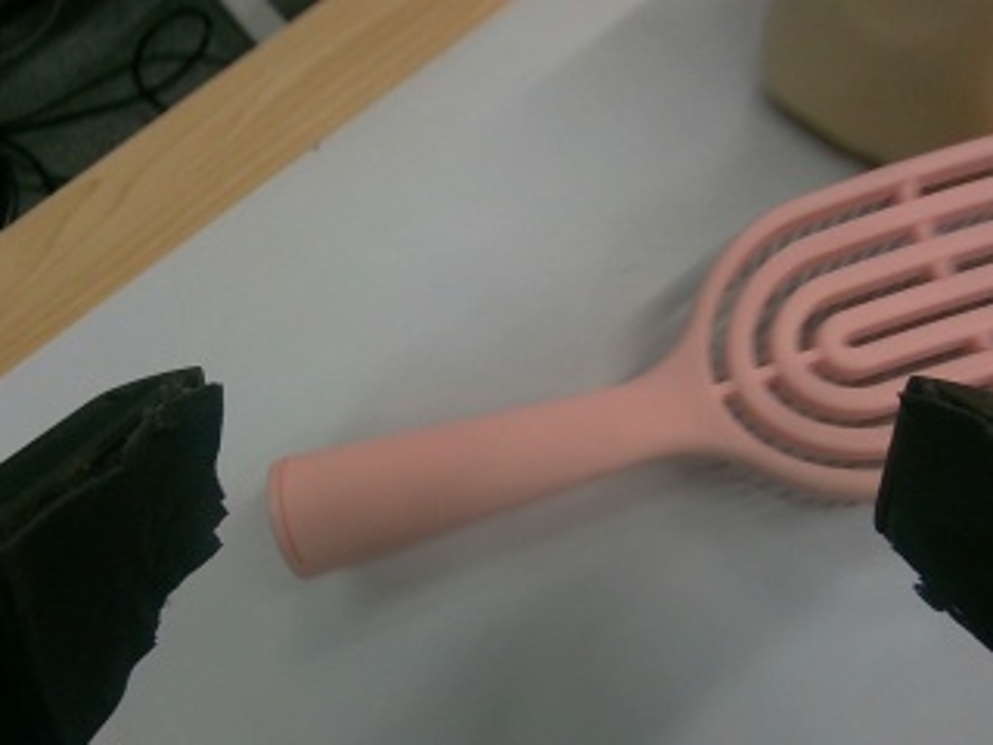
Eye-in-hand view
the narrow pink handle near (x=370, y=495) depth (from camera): 159 millimetres.
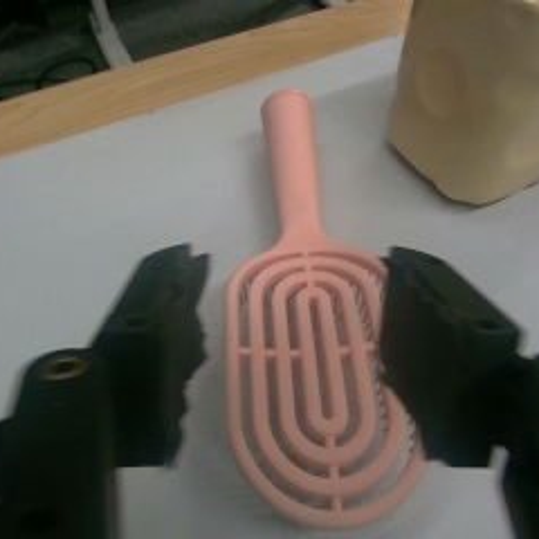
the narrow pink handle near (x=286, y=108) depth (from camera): 267 millimetres.
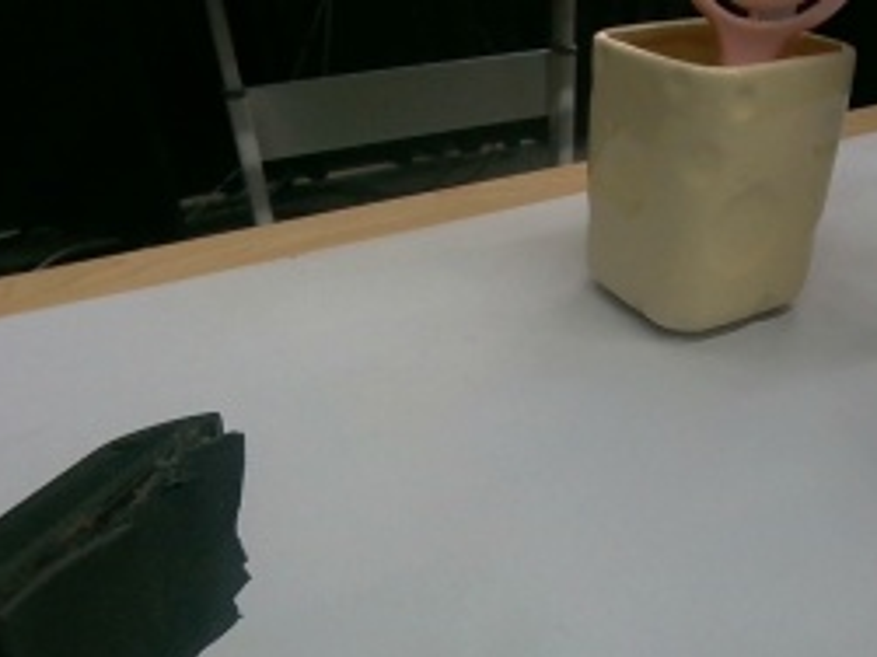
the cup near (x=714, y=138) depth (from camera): 274 millimetres.
